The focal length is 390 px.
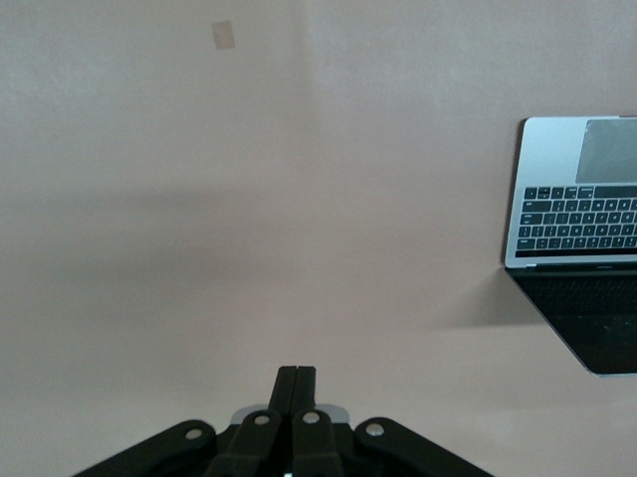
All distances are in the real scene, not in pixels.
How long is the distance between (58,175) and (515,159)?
0.610 m

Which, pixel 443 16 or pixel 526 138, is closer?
pixel 443 16

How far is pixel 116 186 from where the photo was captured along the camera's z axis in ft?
1.683

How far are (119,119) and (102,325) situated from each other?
306 millimetres

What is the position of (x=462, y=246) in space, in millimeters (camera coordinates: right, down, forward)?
(203, 6, 555)

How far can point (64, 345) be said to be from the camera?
588 mm

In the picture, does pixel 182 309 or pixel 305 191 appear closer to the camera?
pixel 305 191

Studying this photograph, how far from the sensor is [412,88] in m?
0.485

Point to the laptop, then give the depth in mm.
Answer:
(577,253), 557 mm

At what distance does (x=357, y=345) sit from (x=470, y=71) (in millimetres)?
416

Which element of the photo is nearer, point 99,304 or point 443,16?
point 443,16

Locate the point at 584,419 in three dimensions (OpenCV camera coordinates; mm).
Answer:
(457, 308, 664)

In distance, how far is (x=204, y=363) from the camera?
0.605m

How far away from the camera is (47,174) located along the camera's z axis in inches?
19.91

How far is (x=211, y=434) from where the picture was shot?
11.0 centimetres

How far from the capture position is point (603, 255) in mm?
560

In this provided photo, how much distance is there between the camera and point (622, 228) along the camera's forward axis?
0.547m

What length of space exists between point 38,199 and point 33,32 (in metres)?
0.204
